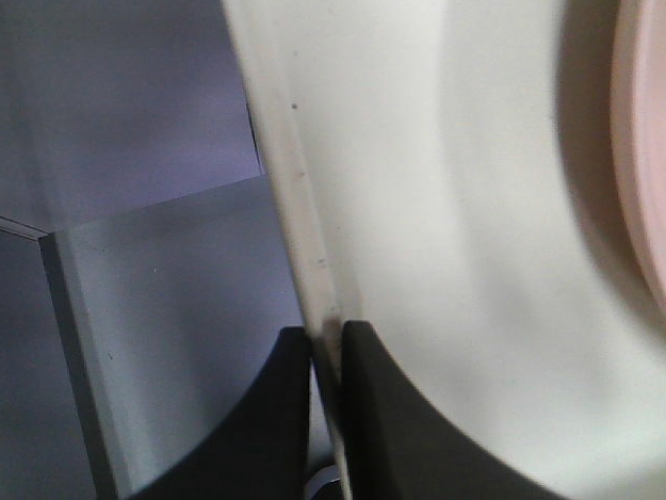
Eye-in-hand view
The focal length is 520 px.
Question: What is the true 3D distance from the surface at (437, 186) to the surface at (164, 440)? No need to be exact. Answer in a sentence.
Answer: Measured point to point, the surface at (437, 186) and the surface at (164, 440) are 104 cm apart.

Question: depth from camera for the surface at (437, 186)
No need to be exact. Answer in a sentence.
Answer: The surface at (437, 186) has a depth from the camera of 13 cm.

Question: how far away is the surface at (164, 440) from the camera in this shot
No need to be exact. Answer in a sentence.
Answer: The distance between the lens and the surface at (164, 440) is 103 cm.

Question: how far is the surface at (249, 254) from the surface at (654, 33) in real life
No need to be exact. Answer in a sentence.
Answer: A straight line from the surface at (654, 33) to the surface at (249, 254) would be 95 cm long.

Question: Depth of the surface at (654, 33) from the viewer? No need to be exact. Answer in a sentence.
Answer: The camera sees the surface at (654, 33) at a depth of 12 cm.

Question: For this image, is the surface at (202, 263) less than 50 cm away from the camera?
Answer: no

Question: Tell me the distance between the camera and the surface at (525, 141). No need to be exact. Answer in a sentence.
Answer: From the look of it, the surface at (525, 141) is 13 cm from the camera.

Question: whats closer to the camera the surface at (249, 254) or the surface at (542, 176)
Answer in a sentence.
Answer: Out of the surface at (249, 254) and the surface at (542, 176), closest to the camera is the surface at (542, 176).

